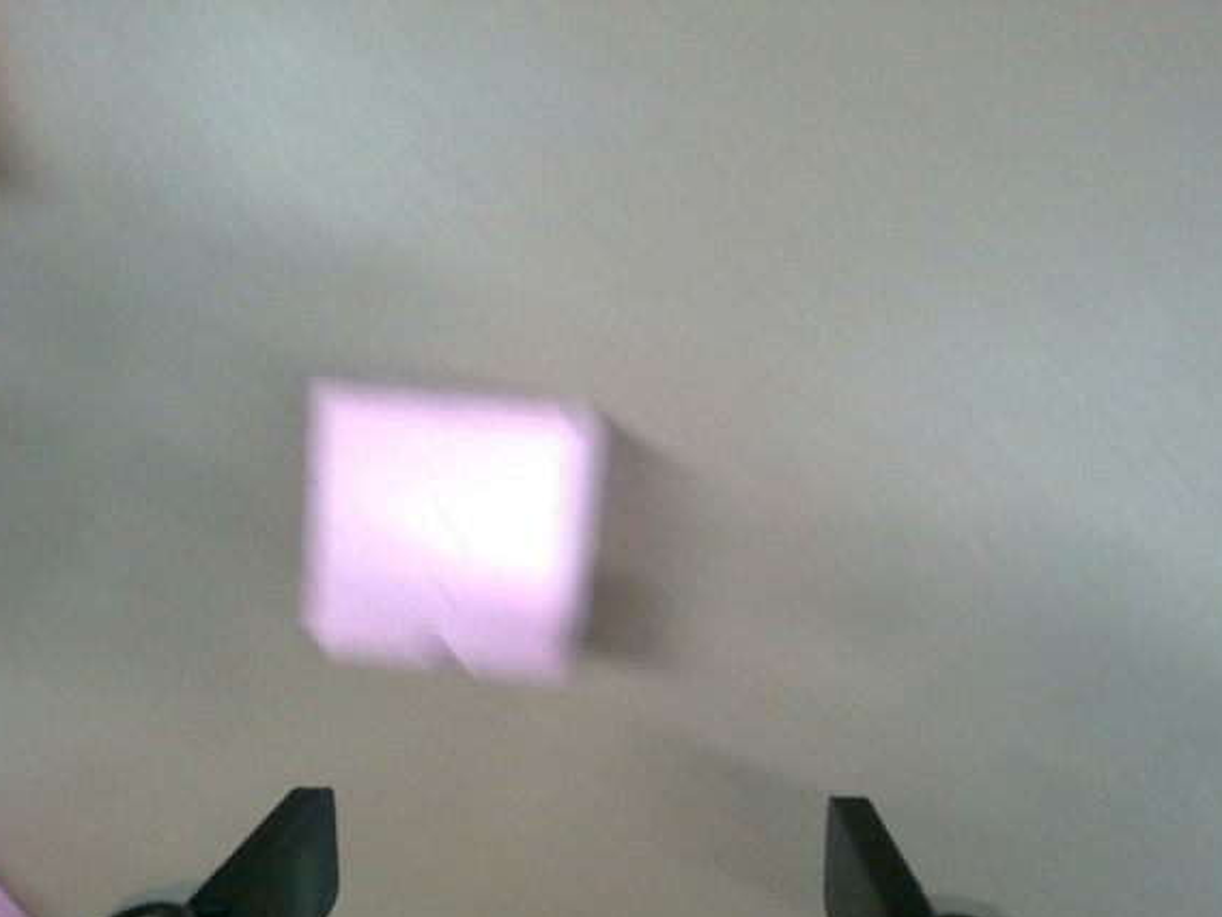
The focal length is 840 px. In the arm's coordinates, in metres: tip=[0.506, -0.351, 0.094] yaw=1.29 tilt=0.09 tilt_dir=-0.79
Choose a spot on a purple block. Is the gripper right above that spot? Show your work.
Purple block: pixel (452, 502)
Where the gripper would land: (616, 667)
Gap right in the image: about -0.033 m
Gap up in the image: about 0.062 m
Image right, in the arm's axes = (cos(yaw), sin(yaw)) = (cos(1.29), sin(1.29)) = (0.277, 0.961)
Image up, in the arm's axes = (-sin(yaw), cos(yaw)) = (-0.961, 0.277)
Move = gap right * image right + gap up * image up = -0.033 * (0.277, 0.961) + 0.062 * (-0.961, 0.277) = (-0.069, -0.015) m
Target = tip + move = (0.506, -0.351) + (-0.069, -0.015) = (0.437, -0.366) m
Length of the move = sqrt((-0.069)^2 + (-0.015)^2) = 0.071 m
Lined up (within 0.02 m)? 0.071 >= 0.02, so no
